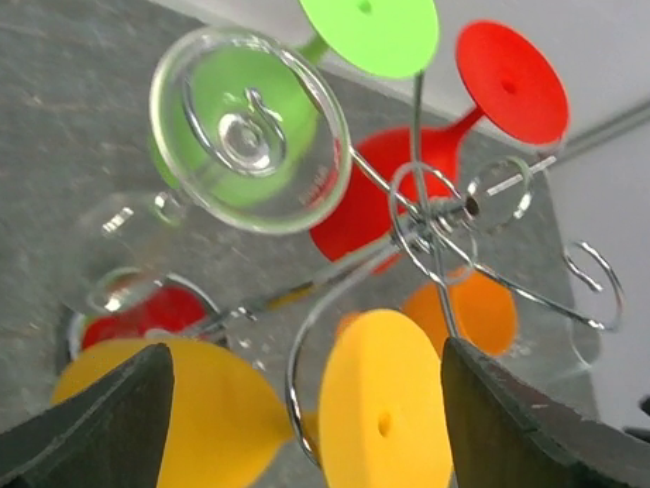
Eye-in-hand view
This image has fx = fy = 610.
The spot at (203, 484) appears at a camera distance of 24 cm.
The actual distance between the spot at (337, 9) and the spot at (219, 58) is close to 7 cm.
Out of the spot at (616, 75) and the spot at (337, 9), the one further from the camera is the spot at (616, 75).
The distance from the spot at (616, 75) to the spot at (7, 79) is 78 cm.
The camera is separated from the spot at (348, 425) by 18 cm.
